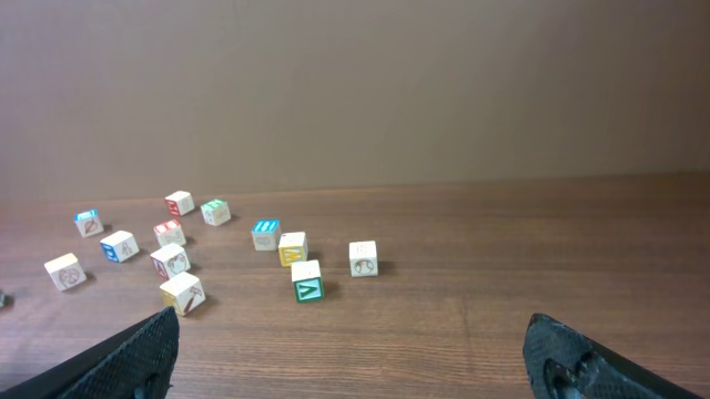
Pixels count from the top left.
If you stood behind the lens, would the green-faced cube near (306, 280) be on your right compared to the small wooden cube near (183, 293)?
yes
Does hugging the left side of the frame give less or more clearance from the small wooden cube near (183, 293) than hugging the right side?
less
